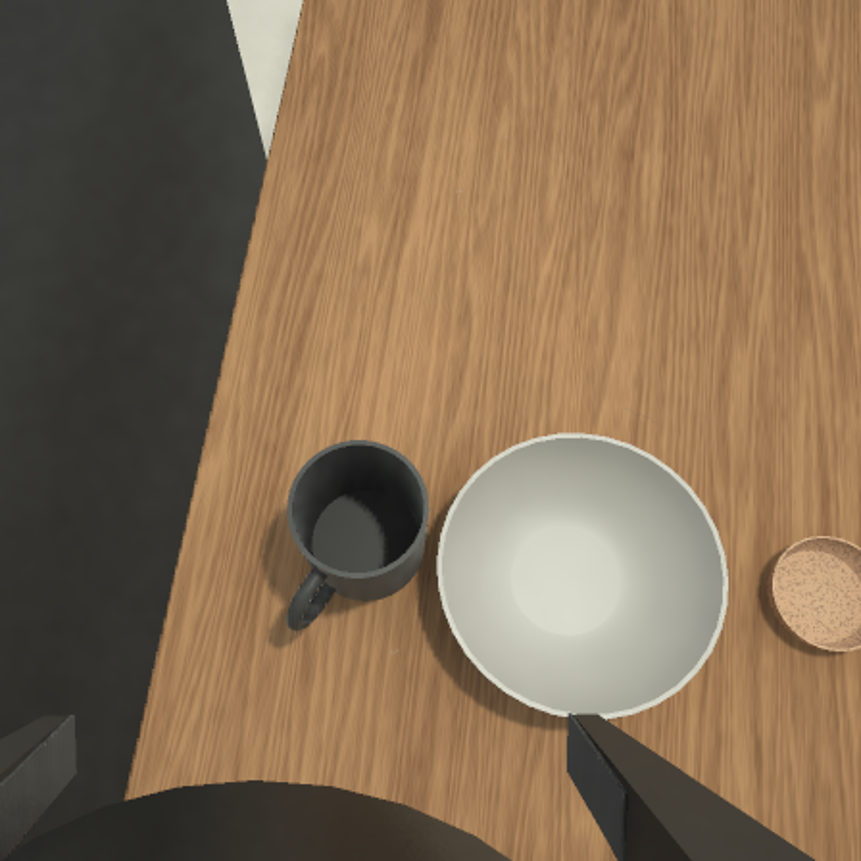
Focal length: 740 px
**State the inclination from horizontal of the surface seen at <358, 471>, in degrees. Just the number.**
90

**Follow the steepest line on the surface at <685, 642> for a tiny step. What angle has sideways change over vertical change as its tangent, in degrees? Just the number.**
31

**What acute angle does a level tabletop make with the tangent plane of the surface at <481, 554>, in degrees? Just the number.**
38

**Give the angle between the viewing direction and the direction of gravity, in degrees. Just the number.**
20

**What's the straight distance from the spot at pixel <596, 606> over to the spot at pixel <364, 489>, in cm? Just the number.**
17.8

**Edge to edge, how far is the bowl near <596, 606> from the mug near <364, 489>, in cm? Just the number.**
0.9

